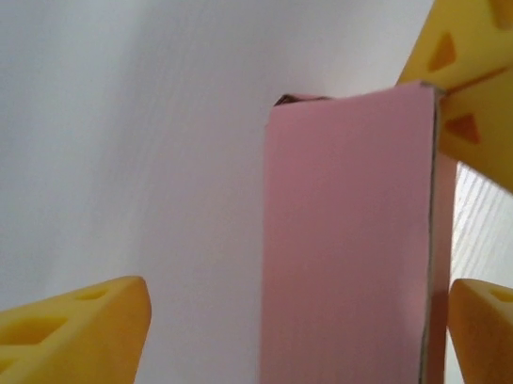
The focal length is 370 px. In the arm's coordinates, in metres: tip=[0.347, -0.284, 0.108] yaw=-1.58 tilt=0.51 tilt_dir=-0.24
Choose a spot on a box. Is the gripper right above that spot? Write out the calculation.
Box: at (348, 235)
Going straight down, the gripper lands at: (282, 236)
Error right in the picture ≈ 0.006 m
Error up in the picture ≈ 0.019 m
Picture right, in the arm's axes = (cos(yaw), sin(yaw)) = (cos(-1.58), sin(-1.58)) = (-0.009, -1.000)
Picture up, in the arm's axes = (-sin(yaw), cos(yaw)) = (1.000, -0.009)
Move = error right × picture right + error up × picture up = 0.006 × (-0.009, -1.000) + 0.019 × (1.000, -0.009) = (0.019, -0.006) m
New position = tip + move = (0.347, -0.284) + (0.019, -0.006) = (0.366, -0.290) m
Length of the move = √(0.019² + (-0.006)²) = 0.01992 m
Lined up (within 0.02 m)? 0.01992 < 0.02, so yes
